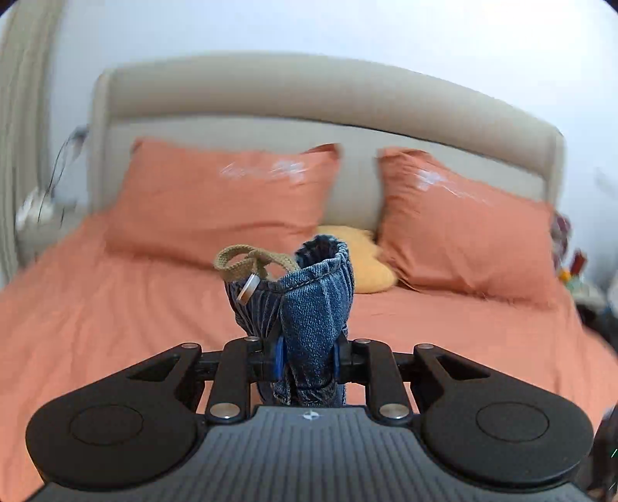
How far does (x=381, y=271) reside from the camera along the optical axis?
31.21 inches

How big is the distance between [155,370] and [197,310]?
570 mm

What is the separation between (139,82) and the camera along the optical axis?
0.870 meters

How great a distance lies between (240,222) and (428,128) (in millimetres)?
739

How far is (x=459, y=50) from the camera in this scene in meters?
0.828

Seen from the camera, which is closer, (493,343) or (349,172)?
(493,343)

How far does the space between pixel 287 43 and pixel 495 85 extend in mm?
888

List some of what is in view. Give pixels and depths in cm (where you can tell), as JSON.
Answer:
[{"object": "orange bed sheet", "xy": [115, 308], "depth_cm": 54.7}, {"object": "beige headboard", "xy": [309, 100], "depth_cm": 90.3}, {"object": "yellow cushion", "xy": [367, 266], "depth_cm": 79.8}, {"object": "pants", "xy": [309, 301], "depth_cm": 11.2}, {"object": "tan drawstring", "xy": [251, 266]}]

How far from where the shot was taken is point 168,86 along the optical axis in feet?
2.922

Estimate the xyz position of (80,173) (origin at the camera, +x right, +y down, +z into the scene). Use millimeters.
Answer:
(-1179, -445, 1063)

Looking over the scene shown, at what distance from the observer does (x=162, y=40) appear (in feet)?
2.781

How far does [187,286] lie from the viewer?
0.673 metres

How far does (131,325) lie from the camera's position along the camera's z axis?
0.518 metres

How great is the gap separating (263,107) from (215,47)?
0.382 m

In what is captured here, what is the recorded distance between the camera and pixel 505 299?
78.6 cm

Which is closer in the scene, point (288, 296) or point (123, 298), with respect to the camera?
point (288, 296)

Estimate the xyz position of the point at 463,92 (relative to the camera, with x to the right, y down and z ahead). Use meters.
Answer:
(0.581, -0.642, 0.845)

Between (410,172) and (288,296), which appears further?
(410,172)
